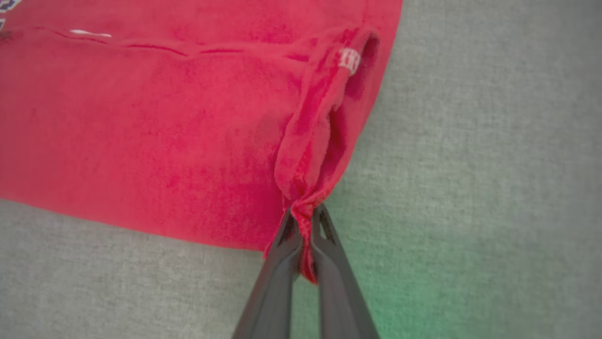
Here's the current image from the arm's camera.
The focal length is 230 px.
The camera sees the cloth at (x=164, y=132) at a depth of 4 inches.
The camera sees the spot at (x=505, y=183) at a depth of 4 inches.
The camera sees the spot at (x=353, y=200) at a depth of 4 inches.
The z-distance from the camera to the spot at (x=122, y=294) is 4 inches.
The image puts the spot at (x=122, y=228) at a depth of 4 inches.
The 3D distance between the cloth at (x=164, y=132) and the spot at (x=353, y=200) comes to 4 inches.
